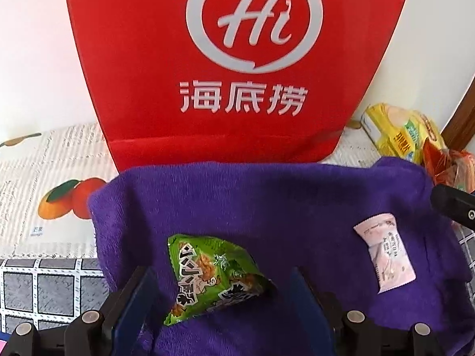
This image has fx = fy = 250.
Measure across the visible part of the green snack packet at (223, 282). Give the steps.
True size ≈ 6.0 cm
Endpoints: (177, 280), (268, 285)
Apparent size = √((268 - 177)² + (285 - 280)²) = 91 px
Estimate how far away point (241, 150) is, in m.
0.215
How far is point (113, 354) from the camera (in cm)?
6.2
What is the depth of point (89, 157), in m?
0.245
